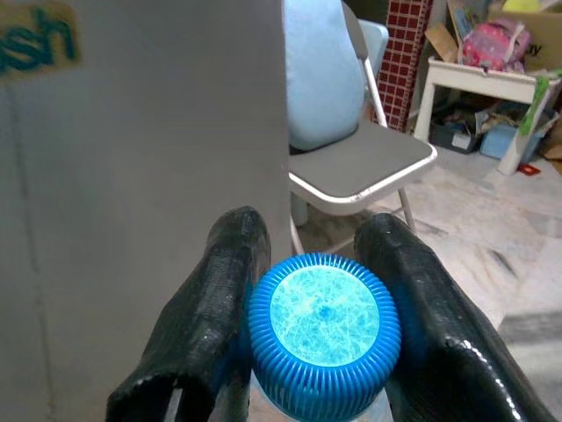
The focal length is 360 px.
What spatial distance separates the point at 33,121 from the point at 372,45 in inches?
42.43

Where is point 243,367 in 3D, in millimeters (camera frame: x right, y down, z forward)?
(-6, 28, 63)

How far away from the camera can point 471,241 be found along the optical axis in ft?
4.073

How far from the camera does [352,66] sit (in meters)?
0.948

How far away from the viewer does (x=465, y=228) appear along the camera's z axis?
1294 millimetres

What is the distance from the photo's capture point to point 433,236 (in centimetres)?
126.6

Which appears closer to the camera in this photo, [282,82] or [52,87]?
[52,87]

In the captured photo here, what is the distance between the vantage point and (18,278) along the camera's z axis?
0.317 m

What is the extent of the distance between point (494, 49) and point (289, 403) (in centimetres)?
171.9

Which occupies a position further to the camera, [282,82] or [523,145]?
[523,145]

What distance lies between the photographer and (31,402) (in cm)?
38.3

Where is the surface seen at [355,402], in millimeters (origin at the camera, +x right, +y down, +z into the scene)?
(13, 34, 62)

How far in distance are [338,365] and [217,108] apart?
37.4 centimetres

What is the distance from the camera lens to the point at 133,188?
1.186ft

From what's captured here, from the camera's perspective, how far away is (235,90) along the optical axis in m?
0.409

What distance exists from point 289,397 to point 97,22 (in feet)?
1.019

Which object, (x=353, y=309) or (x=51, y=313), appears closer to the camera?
(x=353, y=309)
